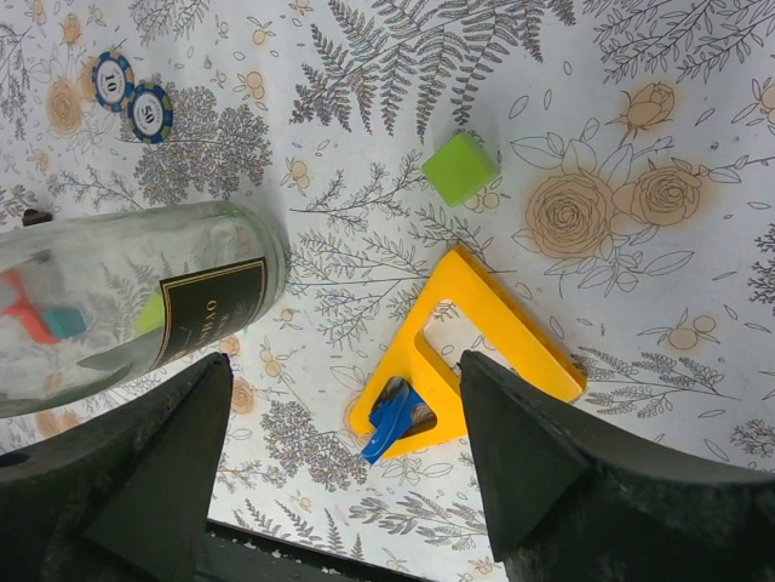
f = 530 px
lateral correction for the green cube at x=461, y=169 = right
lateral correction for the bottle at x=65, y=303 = left
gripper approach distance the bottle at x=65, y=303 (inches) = 2
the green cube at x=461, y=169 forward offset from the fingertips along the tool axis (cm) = 12
